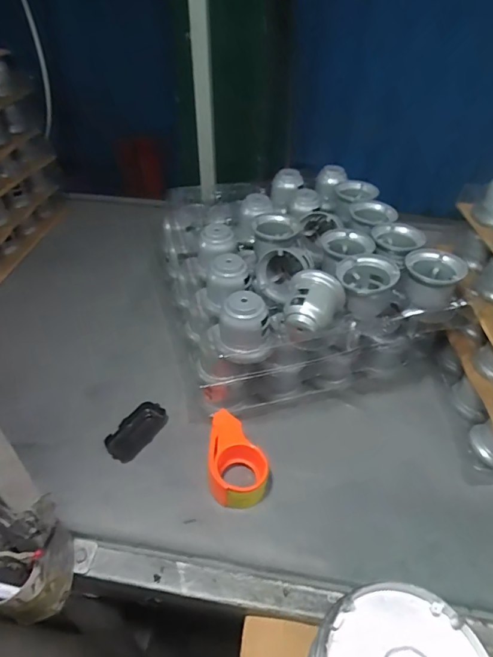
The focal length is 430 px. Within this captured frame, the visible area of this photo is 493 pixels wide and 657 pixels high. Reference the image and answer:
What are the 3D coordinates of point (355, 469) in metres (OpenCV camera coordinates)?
(0.178, 0.229, 0.707)

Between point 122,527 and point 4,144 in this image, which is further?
point 4,144

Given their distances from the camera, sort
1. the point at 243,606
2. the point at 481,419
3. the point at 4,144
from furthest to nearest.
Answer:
the point at 4,144 > the point at 481,419 > the point at 243,606

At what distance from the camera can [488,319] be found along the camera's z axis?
0.71 metres

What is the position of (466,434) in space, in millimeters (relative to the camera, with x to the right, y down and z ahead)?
(374, 180, 737)

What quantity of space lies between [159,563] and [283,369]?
343 mm

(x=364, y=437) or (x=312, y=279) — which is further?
(x=364, y=437)

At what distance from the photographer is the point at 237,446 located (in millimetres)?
671

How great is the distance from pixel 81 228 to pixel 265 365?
34.05 inches

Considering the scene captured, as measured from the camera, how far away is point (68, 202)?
55.48 inches

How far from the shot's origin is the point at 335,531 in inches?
24.93

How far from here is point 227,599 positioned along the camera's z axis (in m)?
0.56

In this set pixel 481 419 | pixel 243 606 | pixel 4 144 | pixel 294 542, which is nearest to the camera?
pixel 243 606

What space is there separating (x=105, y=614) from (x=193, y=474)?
33.6 centimetres

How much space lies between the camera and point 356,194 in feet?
3.15

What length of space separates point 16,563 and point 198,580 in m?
0.23

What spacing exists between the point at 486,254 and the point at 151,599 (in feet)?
2.53

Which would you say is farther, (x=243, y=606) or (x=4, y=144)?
(x=4, y=144)

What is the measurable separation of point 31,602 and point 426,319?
26.60 inches

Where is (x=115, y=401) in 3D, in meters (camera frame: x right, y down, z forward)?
(-0.236, 0.132, 0.786)

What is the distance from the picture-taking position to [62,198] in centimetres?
139.4

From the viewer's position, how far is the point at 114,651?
3.570 ft

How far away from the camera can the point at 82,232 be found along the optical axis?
127.6cm
